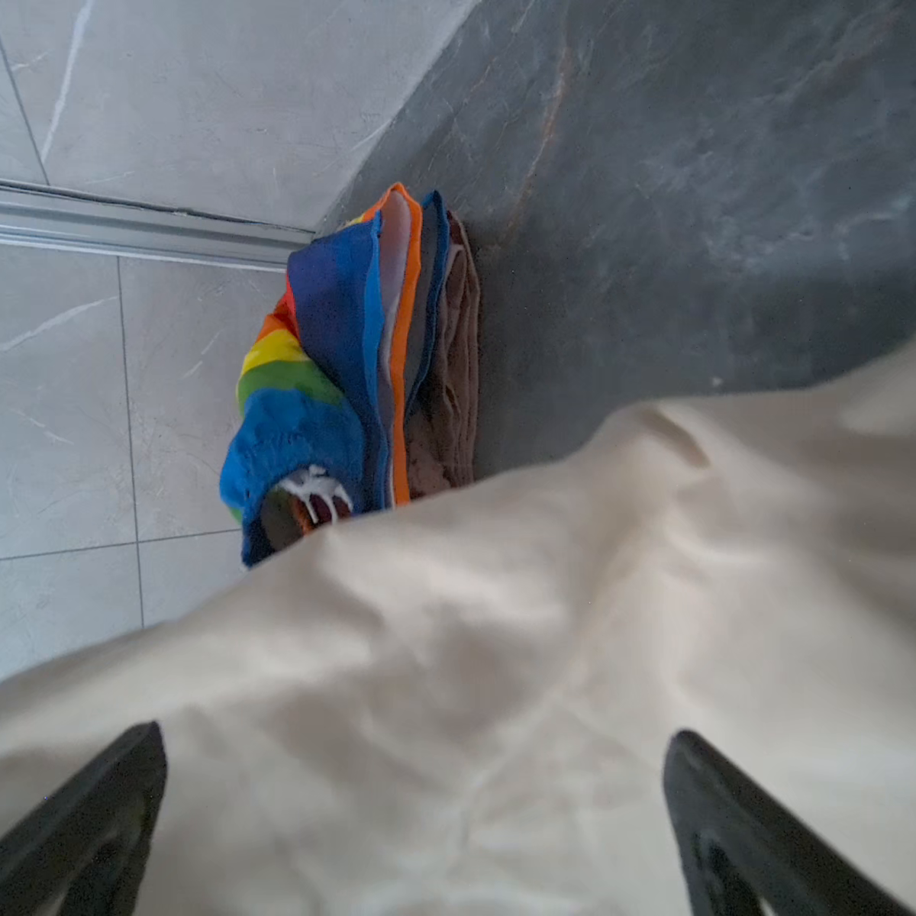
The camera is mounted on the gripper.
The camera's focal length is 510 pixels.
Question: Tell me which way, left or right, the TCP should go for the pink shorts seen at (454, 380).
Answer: That's right.

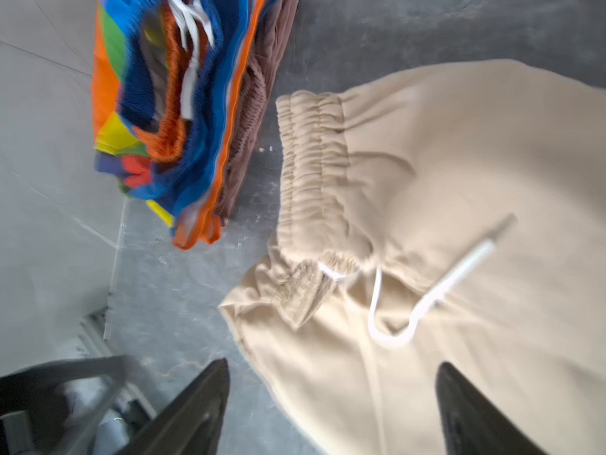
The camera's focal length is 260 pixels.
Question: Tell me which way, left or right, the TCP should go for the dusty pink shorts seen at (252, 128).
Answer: That's left.

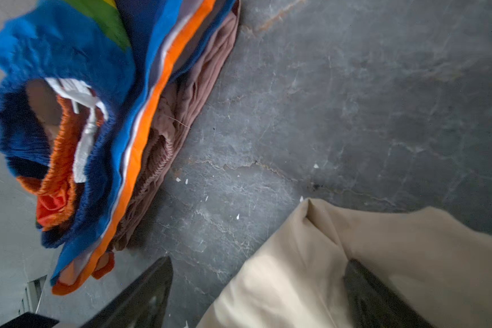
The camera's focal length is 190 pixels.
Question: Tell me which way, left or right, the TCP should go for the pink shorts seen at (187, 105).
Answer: That's left.

